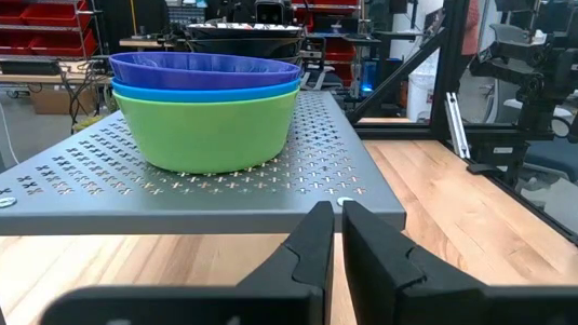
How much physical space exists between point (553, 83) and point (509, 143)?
15.5 centimetres

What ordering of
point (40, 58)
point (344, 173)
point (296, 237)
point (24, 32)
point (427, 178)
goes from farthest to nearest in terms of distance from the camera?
point (24, 32)
point (40, 58)
point (427, 178)
point (344, 173)
point (296, 237)

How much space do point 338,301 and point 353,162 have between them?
167 mm

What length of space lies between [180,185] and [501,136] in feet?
2.645

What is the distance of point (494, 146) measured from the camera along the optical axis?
30.84 inches

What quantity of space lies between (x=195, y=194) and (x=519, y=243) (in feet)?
1.329

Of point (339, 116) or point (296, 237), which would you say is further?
point (339, 116)

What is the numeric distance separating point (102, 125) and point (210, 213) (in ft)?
0.618

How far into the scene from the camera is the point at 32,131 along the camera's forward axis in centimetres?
354.3

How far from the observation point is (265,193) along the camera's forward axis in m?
0.193

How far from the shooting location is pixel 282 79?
201mm

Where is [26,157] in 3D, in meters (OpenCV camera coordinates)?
(-2.166, -0.045, 2.984)

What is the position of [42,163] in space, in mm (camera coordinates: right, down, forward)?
(-157, 1, 229)

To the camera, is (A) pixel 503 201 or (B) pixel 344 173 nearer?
(B) pixel 344 173

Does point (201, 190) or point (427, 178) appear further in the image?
point (427, 178)

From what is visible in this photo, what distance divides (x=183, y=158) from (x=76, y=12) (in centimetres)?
580.4

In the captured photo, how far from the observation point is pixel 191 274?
0.365 m

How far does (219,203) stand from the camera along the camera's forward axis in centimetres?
18.2

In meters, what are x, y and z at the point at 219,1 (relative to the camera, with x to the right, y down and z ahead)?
(-0.989, -2.320, 5.054)

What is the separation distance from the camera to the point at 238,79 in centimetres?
18.6

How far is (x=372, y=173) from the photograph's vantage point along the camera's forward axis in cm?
21.5

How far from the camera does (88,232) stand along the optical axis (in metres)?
0.177

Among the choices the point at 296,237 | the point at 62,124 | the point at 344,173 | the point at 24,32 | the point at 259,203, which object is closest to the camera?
the point at 296,237
